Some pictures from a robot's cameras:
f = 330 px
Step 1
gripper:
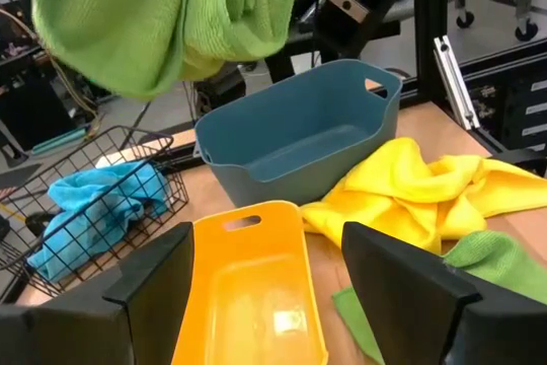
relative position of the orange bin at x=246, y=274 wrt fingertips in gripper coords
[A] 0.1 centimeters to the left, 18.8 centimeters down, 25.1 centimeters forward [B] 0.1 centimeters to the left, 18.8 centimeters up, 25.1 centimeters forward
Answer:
A
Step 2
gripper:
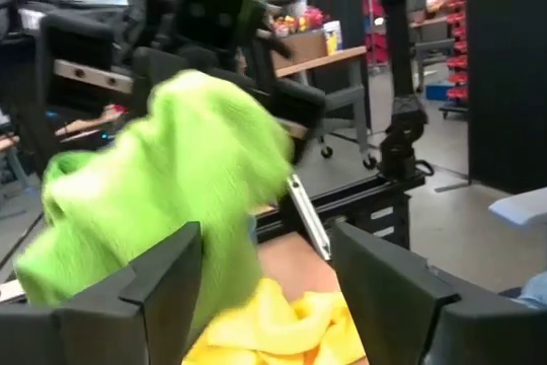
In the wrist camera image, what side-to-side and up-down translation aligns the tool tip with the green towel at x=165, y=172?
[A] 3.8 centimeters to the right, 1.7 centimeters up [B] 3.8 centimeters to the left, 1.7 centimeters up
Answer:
B
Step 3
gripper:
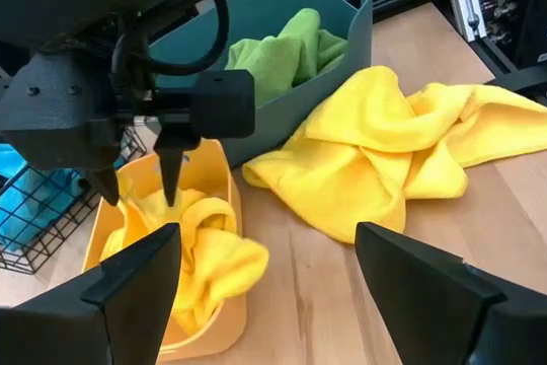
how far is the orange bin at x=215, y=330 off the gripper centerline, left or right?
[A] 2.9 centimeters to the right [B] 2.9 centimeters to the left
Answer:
B
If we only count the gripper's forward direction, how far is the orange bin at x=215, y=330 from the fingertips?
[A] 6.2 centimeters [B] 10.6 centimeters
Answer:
B
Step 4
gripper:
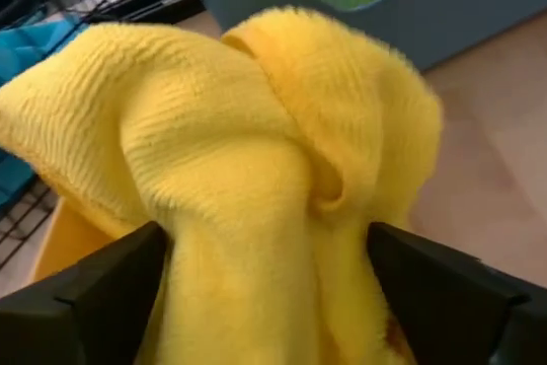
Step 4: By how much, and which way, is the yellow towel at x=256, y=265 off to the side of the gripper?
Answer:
0.6 centimeters to the left
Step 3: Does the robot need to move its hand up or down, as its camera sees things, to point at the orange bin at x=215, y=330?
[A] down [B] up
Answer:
A
